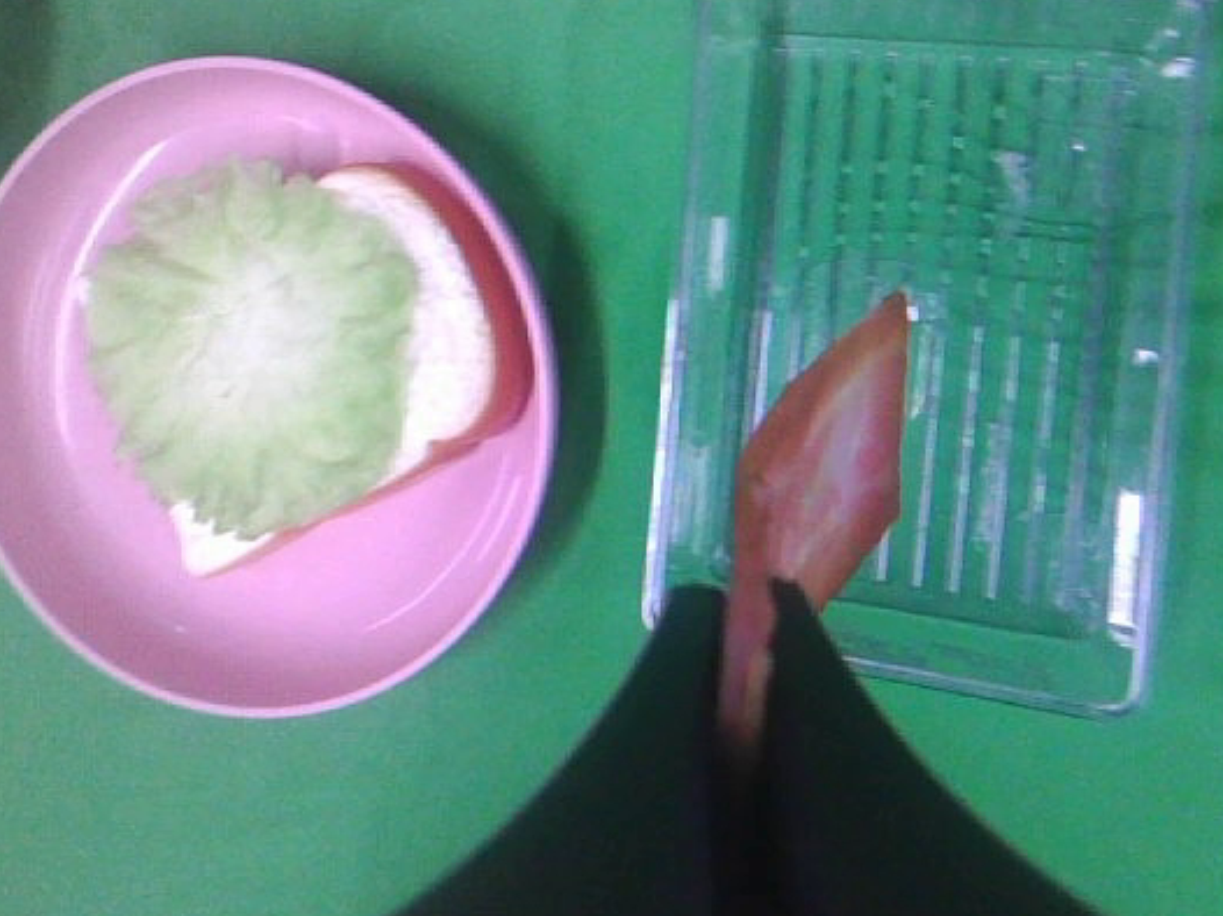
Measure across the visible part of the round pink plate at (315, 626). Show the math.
Actual span ≈ 19.8 cm
Opposite edges: (272, 61), (272, 714)
Span in the image = 714 - 61 = 653 px
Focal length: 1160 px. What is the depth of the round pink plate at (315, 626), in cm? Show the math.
Distance from the camera = focal length · actual span / span in the image = 1160 · 19.8 / 653 = 35.2 cm
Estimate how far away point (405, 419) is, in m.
0.351
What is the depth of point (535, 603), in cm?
37.2
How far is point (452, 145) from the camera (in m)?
0.373
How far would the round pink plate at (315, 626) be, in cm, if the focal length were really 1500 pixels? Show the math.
Distance from the camera = focal length · actual span / span in the image = 1500 · 19.8 / 653 = 45.5 cm
